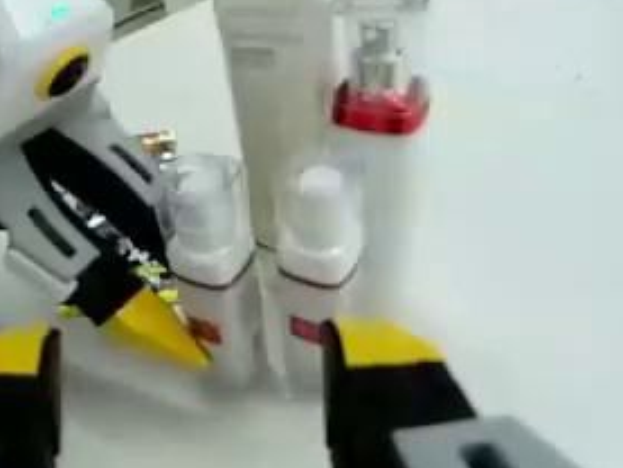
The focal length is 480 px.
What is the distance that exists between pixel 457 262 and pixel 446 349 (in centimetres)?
6.6

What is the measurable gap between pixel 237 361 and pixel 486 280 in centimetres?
15.6

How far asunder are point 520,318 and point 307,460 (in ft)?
0.45

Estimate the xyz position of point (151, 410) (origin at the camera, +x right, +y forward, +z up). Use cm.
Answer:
(-7.2, 21.5, -9.2)

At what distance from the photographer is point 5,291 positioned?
0.889 feet

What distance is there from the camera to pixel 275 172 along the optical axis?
0.732ft

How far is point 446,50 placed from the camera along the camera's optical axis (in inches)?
21.75

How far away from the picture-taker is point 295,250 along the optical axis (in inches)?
6.66

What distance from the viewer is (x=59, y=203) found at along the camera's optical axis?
0.18 m

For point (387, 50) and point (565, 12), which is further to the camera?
point (565, 12)

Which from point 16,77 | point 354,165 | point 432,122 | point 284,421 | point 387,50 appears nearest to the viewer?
point 16,77

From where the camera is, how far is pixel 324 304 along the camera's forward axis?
0.587ft

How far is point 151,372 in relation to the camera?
0.23m

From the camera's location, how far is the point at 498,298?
0.26 metres

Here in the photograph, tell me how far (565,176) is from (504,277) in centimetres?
12.7

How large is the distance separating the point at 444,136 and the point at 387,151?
23.8 cm

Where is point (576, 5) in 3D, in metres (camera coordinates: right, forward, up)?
(0.521, 0.703, 0.365)

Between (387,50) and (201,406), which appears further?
(201,406)

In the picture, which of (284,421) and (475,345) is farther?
(475,345)

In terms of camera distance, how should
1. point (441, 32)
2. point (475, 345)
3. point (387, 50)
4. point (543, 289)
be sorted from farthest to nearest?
point (441, 32) → point (543, 289) → point (475, 345) → point (387, 50)

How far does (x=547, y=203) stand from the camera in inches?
12.50

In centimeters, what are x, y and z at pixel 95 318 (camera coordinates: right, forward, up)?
(-8.4, 17.6, -3.8)

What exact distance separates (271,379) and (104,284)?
0.10 m
